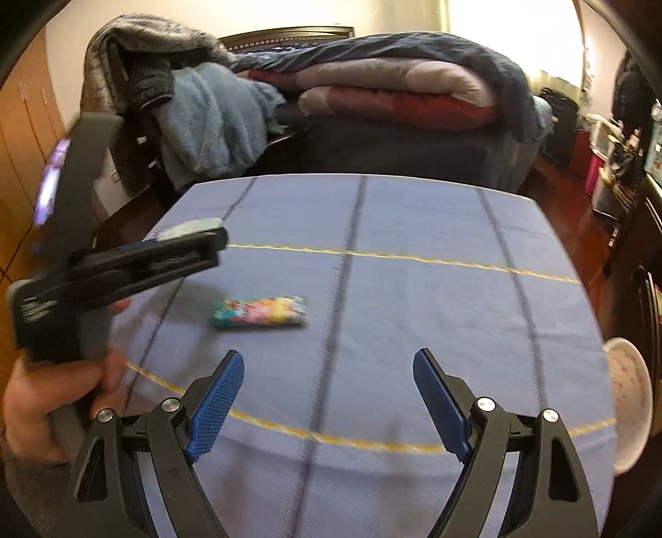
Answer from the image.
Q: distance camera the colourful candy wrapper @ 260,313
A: 0.188 metres.
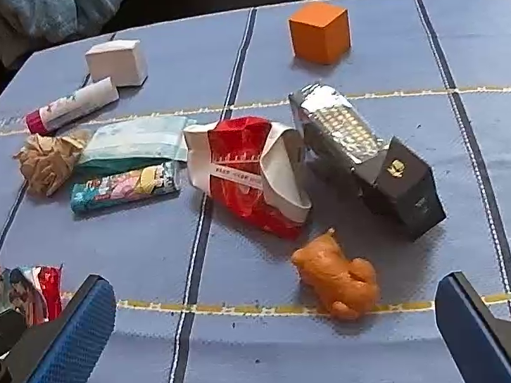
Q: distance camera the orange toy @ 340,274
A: 0.189 metres.
